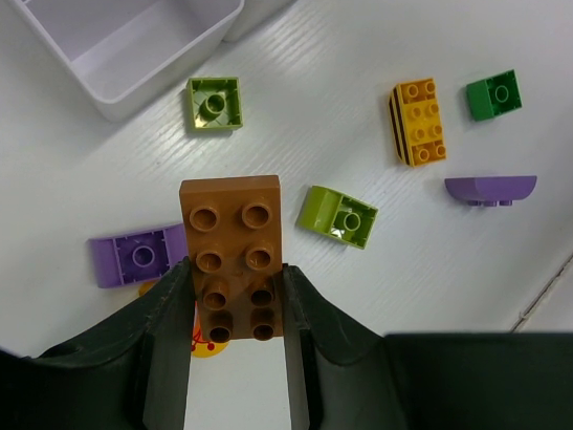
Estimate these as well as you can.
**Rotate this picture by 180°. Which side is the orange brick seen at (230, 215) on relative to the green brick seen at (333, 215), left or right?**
right

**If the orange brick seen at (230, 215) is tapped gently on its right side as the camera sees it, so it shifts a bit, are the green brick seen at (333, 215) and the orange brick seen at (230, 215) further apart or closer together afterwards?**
further apart

